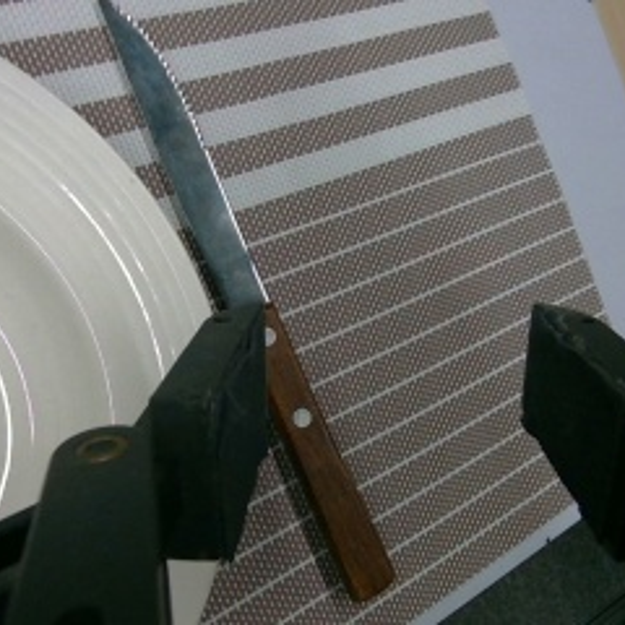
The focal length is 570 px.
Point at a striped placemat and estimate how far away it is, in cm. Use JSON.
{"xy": [373, 136], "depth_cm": 20.7}
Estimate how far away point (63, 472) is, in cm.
6.2
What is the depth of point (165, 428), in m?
0.071
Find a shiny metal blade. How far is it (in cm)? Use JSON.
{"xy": [183, 157], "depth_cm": 18.0}
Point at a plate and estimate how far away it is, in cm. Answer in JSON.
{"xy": [3, 308], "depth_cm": 14.4}
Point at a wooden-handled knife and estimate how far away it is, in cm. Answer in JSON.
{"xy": [358, 548], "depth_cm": 17.8}
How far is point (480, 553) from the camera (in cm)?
20.8
